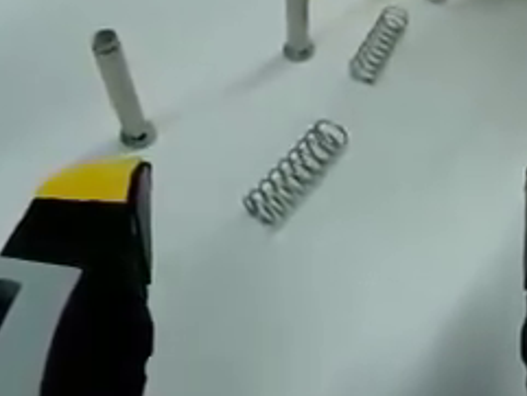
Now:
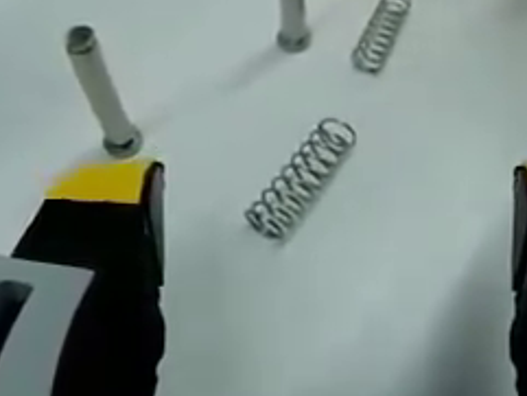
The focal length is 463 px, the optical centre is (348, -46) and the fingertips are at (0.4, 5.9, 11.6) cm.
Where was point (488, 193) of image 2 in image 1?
[485, 205]
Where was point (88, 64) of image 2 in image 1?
[111, 63]
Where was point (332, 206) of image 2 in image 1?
[325, 201]
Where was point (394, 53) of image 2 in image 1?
[390, 65]
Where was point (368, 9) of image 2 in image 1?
[368, 24]
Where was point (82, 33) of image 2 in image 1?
[106, 36]
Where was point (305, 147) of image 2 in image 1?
[300, 144]
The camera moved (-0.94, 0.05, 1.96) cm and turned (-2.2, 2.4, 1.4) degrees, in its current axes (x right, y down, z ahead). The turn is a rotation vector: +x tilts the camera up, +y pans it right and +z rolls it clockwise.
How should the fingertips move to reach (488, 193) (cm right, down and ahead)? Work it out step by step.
In image 1: (485, 205)
Lens distortion: too large to triangulate
Depth ≈ 15.3 cm
Right of the camera ≈ 5.3 cm
Down from the camera ≈ 9.1 cm
Offset = (right, down, depth) - fingertips = (5.3, 9.1, 15.3) - (0.4, 5.9, 11.6) = (4.9, 3.2, 3.7) cm
Would closing now pinch that exact spot? no
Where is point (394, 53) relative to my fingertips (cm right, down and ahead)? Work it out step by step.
In image 1: (390, 65)
Lens distortion: small
Without the rotation = (390, 65) rotated by (2.2, -2.4, -1.4) degrees = (373, 45)
Disparity in x = 373 - 394 = -21 px
Pixels from centre = 373 - 348 = 25 px
Depth = (focal length × move right - pixels from centre × move ahead) / disparity = (463 × (-0.94) - 25 × 1.96) / (-21) = (-435.22 - 49) / (-21) = -484.22 / (-21) = 23.1 cm
Right of the camera = (x - centre x) × depth / focal length = (394 - 348) × 23.1 / 463 = 2.3 cm
Down from the camera = (y - centre y) × depth / focal length = (53 - (-46)) × 23.1 / 463 = 4.9 cm
Offset = (right, down, depth) - fingertips = (2.3, 4.9, 23.1) - (0.4, 5.9, 11.6) = (1.9, -1.0, 11.5) cm
Would closing now pinch that exact spot? no
